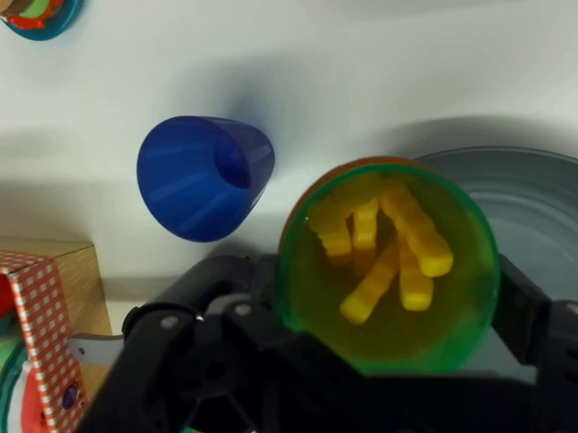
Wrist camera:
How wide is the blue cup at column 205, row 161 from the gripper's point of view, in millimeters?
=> 81 millimeters
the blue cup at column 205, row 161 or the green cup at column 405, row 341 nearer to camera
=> The green cup
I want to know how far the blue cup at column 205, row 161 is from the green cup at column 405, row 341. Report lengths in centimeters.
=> 22.2 centimeters
